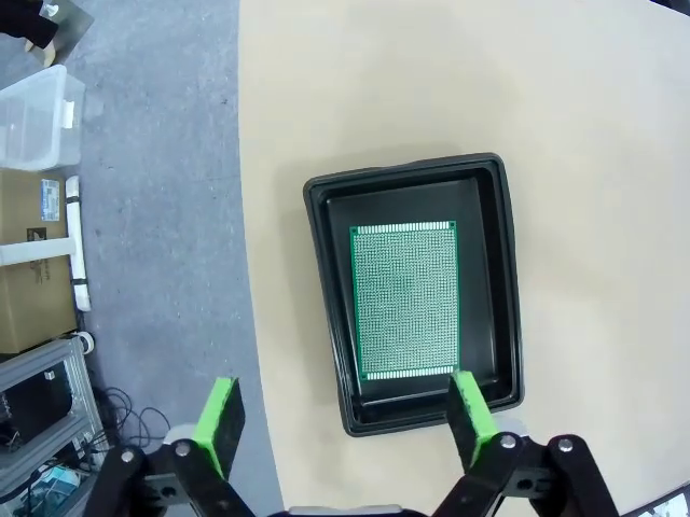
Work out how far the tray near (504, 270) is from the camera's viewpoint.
Approximately 26.0 centimeters
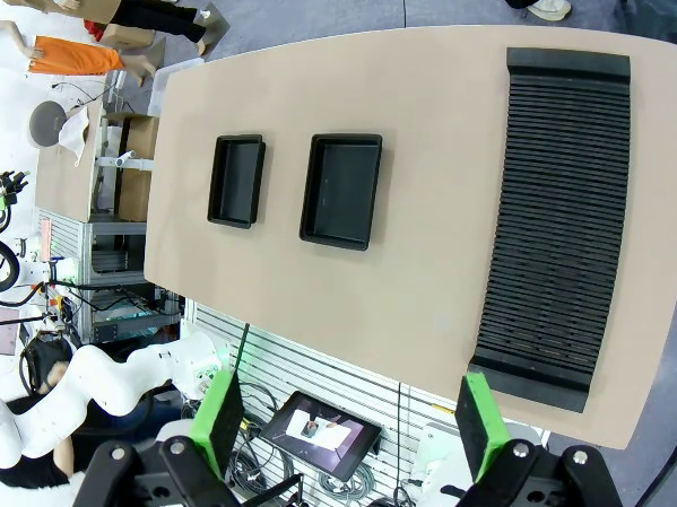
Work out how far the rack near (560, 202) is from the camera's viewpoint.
Approximately 48.2 centimeters
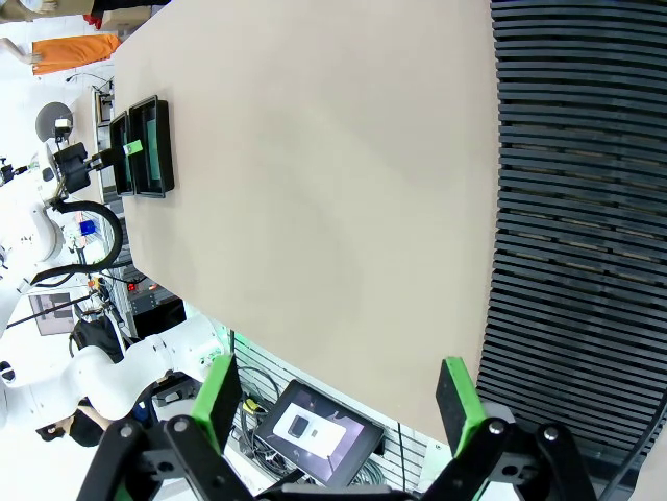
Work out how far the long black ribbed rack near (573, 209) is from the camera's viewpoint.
Approximately 21.7 centimeters
